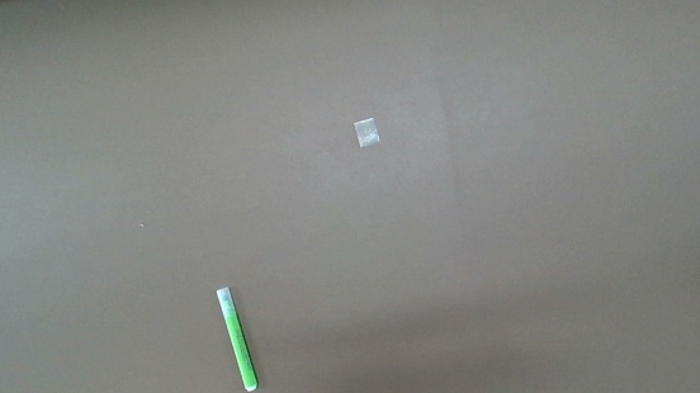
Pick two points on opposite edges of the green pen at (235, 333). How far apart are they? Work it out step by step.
Physical size ≈ 13.5 cm
Edge pixels: (222, 288), (253, 391)
Size in pixels = sqrt((253 - 222)^2 + (391 - 288)^2) = 108 px
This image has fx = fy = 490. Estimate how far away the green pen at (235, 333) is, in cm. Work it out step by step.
Depth = focal length * physical size / size in pixels = 490 * 13.5 / 108 = 61.2 cm
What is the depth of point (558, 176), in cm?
55.8
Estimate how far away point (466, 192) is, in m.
0.570
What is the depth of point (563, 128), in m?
0.554
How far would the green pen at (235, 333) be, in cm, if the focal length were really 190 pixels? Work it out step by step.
Depth = focal length * physical size / size in pixels = 190 * 13.5 / 108 = 23.8 cm
